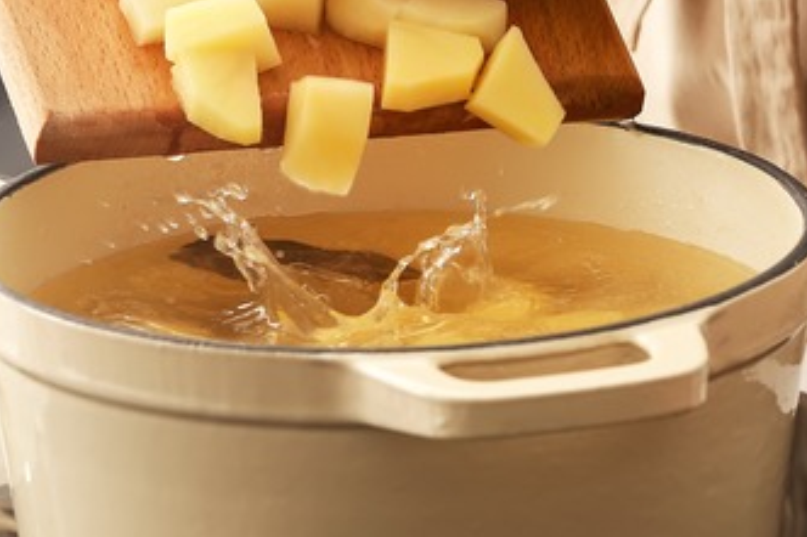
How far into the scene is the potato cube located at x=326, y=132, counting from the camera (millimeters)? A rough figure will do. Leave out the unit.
864
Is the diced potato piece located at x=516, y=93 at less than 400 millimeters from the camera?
no
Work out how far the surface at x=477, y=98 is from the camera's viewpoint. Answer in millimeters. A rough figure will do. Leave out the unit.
882
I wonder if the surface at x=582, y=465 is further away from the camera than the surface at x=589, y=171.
no
